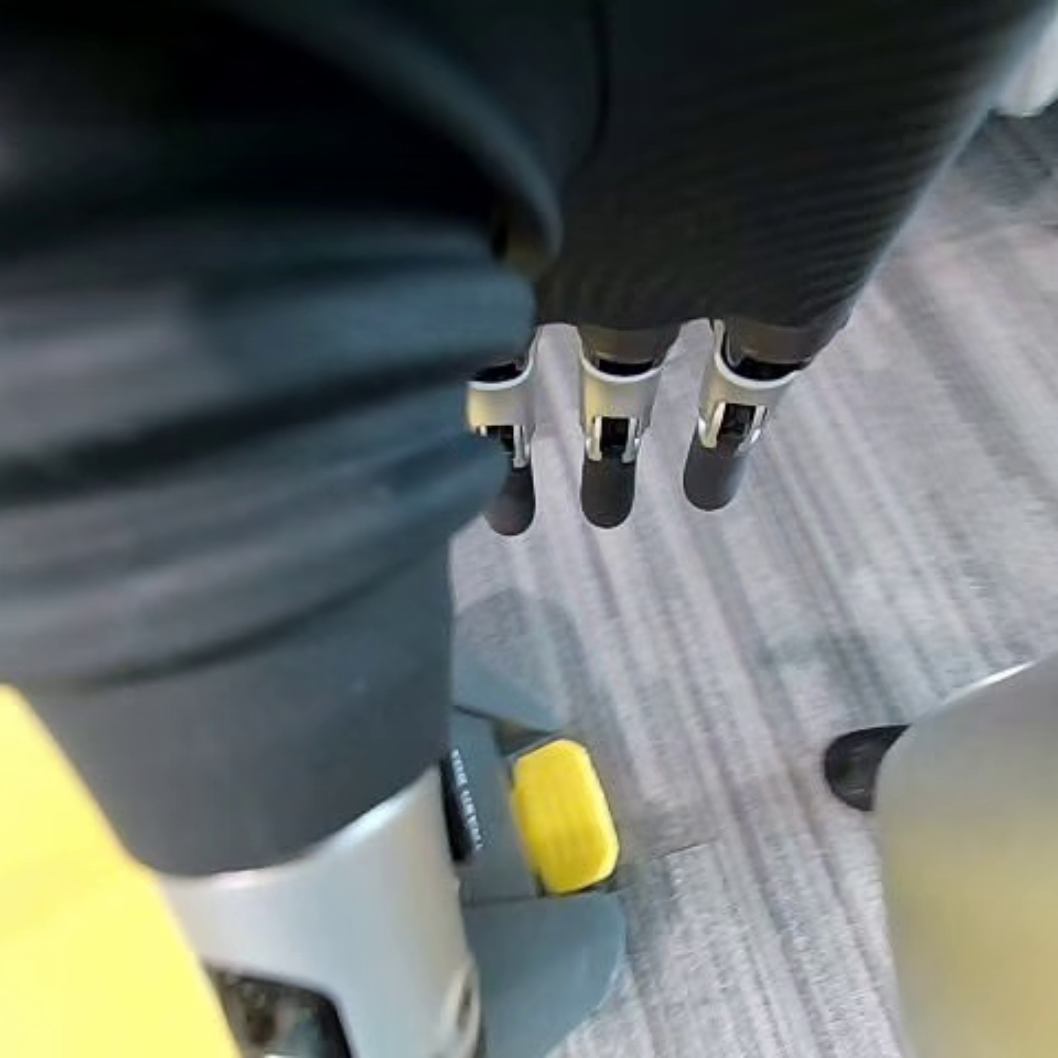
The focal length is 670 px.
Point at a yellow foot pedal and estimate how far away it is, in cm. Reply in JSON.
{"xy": [585, 832], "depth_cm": 55.2}
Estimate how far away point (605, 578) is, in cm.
66.7
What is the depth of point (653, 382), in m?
0.14
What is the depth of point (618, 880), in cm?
57.4
